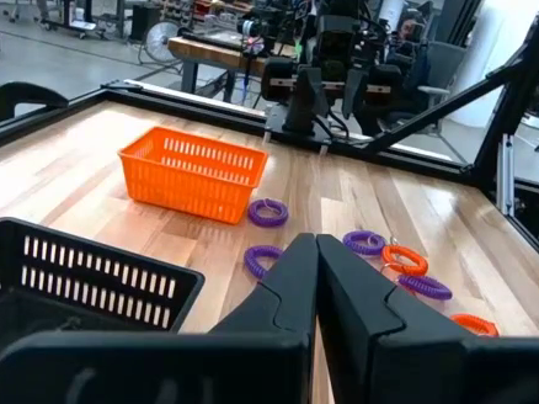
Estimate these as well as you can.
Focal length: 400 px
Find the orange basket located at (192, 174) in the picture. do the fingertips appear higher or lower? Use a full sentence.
In the picture, the fingertips appear lower than the orange basket located at (192, 174).
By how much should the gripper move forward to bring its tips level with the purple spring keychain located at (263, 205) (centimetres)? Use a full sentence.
The forward distance from the fingertips along the gripper's pointing direction to the purple spring keychain located at (263, 205) is 37.2 centimetres.
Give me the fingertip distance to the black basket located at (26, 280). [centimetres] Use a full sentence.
The straight-line distance between the gripper tips and the black basket located at (26, 280) is 27.7 centimetres.
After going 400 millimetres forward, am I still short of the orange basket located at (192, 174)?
nope
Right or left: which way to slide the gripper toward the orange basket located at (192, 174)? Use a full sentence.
In the photo, the orange basket located at (192, 174) is found to the left of the gripper.
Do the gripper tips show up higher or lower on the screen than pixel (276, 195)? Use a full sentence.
In the image, the gripper tips appear lower than pixel (276, 195).
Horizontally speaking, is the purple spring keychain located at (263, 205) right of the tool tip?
nope
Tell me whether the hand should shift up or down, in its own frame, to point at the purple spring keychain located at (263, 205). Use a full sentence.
In the gripper's frame, pointing straight at the purple spring keychain located at (263, 205) requires the gripper to move down.
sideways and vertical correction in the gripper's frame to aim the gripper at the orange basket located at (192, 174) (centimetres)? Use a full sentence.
To line the gripper up with the orange basket located at (192, 174) in its own frame, it should move 10.8 centimetres left and 7.5 centimetres down.
